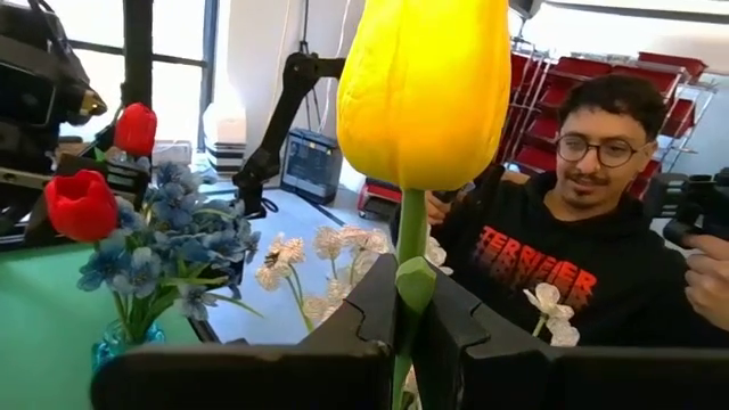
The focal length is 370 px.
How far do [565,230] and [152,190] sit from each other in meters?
0.759

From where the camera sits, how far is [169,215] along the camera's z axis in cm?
29.2

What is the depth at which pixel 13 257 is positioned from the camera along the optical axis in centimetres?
60.2

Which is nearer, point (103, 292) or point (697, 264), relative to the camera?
point (697, 264)

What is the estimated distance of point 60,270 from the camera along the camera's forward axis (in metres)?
0.602

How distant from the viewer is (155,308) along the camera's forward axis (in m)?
0.342

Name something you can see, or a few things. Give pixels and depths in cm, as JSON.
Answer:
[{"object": "person", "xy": [570, 246], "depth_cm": 76.4}]

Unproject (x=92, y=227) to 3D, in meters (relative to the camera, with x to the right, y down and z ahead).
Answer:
(-0.170, 0.011, 0.226)

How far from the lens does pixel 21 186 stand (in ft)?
0.838

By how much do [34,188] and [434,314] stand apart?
12.39 inches

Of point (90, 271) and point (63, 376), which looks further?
point (63, 376)

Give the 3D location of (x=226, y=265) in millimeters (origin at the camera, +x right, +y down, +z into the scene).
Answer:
(-110, 44, 286)

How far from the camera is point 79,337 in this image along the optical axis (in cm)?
49.8

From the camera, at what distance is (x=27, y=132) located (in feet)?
0.860

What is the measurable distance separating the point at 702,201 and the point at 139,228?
1.789 ft

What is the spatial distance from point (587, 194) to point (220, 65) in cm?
327.5

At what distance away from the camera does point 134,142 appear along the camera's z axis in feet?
1.070

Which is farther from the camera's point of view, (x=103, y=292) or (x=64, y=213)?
(x=103, y=292)
